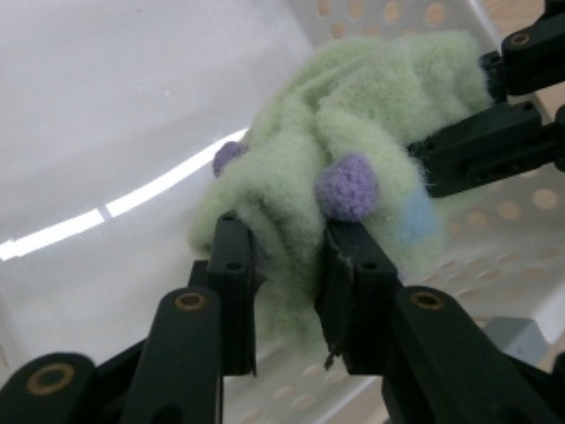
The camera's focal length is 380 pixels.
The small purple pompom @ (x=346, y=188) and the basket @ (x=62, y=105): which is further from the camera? The basket.
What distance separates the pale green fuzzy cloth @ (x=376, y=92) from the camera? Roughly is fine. 10 centimeters.
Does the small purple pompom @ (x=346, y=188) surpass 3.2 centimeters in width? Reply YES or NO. NO.
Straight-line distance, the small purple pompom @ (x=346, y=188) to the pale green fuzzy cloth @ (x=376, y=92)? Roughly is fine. 3 centimeters.
